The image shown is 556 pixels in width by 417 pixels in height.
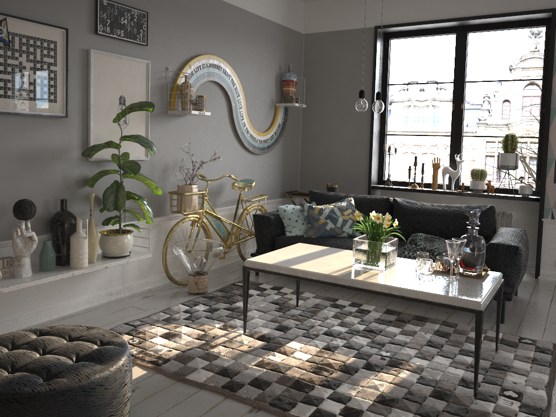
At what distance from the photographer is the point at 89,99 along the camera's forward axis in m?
3.59

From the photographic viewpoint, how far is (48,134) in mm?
3379

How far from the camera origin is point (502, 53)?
32738 mm

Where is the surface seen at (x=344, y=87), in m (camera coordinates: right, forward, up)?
(0.79, 5.93, 1.44)

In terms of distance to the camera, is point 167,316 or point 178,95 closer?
point 167,316

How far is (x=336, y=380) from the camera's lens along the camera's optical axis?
8.96 feet

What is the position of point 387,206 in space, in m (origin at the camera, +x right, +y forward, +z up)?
(1.03, 4.71, 0.02)

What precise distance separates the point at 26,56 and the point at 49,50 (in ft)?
0.56

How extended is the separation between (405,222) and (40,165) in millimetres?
3000

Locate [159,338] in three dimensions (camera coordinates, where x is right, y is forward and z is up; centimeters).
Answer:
(-74, 323, -81)

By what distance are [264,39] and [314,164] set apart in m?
1.66

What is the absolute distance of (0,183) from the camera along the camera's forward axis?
314cm

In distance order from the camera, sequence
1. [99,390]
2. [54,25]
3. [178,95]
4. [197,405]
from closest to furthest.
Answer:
[99,390]
[197,405]
[54,25]
[178,95]

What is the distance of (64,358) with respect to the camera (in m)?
2.15

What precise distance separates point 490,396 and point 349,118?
154 inches

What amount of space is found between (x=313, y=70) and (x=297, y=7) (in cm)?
78

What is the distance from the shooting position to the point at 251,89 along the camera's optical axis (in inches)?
209

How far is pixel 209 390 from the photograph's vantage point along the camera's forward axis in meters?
2.61

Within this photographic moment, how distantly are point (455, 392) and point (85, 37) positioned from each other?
10.7 ft

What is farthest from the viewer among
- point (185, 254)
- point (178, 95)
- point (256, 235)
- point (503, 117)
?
point (503, 117)

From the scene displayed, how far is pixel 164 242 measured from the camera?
4165 mm

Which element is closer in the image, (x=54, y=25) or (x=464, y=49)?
(x=54, y=25)

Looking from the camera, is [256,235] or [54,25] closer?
[54,25]
